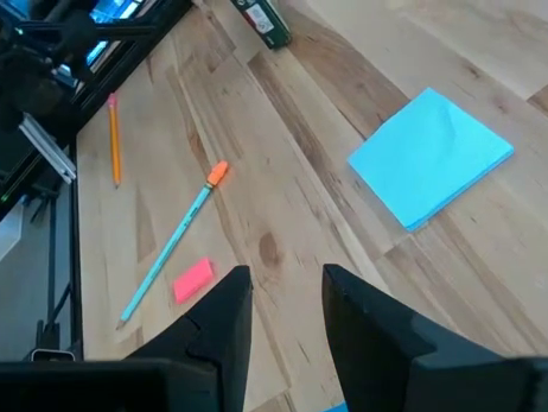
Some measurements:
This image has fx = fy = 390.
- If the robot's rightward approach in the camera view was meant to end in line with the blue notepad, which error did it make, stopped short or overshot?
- Stopped short
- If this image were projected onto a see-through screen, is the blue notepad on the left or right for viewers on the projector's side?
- Right
